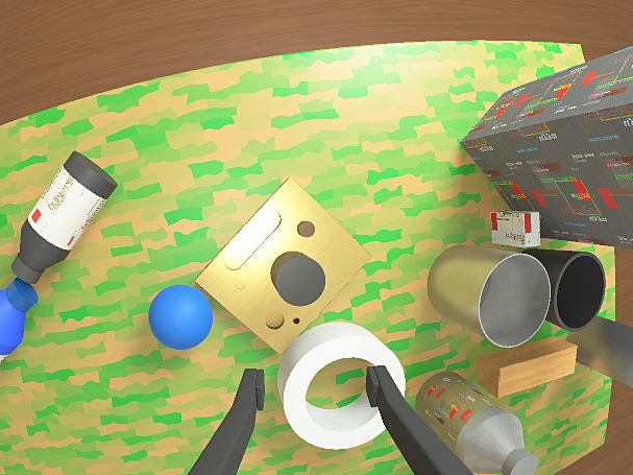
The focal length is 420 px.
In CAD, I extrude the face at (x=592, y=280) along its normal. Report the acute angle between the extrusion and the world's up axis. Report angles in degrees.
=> 87
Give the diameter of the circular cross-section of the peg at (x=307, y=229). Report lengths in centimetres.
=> 1.4
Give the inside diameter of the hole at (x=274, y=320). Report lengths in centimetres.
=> 1.7
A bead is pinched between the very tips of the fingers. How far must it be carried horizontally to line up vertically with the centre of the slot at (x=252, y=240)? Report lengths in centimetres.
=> 4.2
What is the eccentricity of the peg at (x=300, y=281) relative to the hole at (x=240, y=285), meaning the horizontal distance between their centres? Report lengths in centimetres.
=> 4.8
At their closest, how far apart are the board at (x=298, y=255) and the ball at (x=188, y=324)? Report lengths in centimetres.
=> 0.5
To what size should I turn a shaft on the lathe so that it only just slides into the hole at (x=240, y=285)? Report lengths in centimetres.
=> 0.8
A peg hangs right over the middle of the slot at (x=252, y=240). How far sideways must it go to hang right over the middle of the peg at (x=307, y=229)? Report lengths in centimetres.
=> 4.8
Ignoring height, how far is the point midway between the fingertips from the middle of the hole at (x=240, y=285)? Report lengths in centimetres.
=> 2.4
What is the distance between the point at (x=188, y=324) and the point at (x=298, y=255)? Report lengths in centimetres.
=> 10.6
